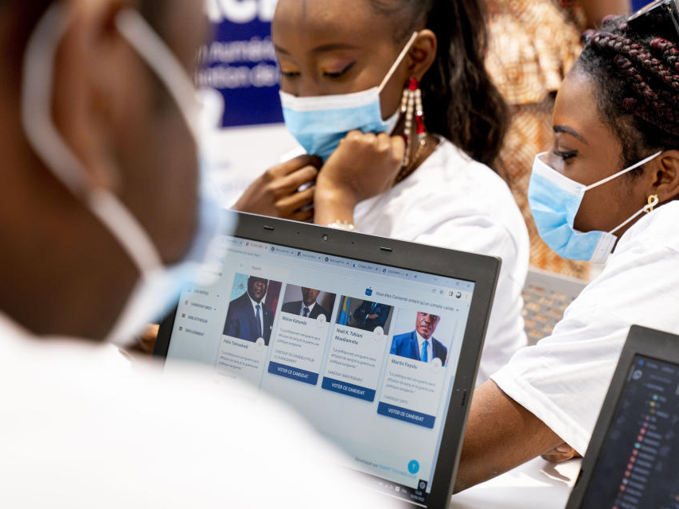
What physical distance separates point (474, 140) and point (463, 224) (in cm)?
29

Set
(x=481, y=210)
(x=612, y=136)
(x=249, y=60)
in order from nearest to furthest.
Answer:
1. (x=612, y=136)
2. (x=481, y=210)
3. (x=249, y=60)

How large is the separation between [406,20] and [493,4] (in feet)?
1.95

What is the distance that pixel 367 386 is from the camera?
85 cm

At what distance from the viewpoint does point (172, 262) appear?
17.3 inches

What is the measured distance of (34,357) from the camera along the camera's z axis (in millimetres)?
326

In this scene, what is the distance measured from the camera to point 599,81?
3.81 ft

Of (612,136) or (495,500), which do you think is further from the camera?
(612,136)

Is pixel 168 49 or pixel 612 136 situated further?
pixel 612 136

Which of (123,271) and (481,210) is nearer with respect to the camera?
(123,271)

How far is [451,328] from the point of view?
0.82 m

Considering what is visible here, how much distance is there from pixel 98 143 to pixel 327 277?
21.9 inches

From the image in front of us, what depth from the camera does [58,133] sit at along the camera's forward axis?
339mm

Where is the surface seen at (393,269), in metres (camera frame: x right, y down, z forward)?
(0.06, 0.02, 0.87)

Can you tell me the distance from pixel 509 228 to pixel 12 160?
1120 mm

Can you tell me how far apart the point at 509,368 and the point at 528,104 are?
1151 mm

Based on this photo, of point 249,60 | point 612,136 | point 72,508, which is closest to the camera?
point 72,508

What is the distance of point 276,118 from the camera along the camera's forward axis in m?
3.00

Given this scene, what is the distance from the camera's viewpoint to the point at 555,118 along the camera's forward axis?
1225 millimetres

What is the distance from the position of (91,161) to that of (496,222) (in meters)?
1.09

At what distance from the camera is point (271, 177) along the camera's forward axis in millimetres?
1532

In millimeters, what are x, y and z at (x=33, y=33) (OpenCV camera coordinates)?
(-125, -90, 332)

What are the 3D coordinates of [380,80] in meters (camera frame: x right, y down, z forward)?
(0.08, -0.32, 1.49)
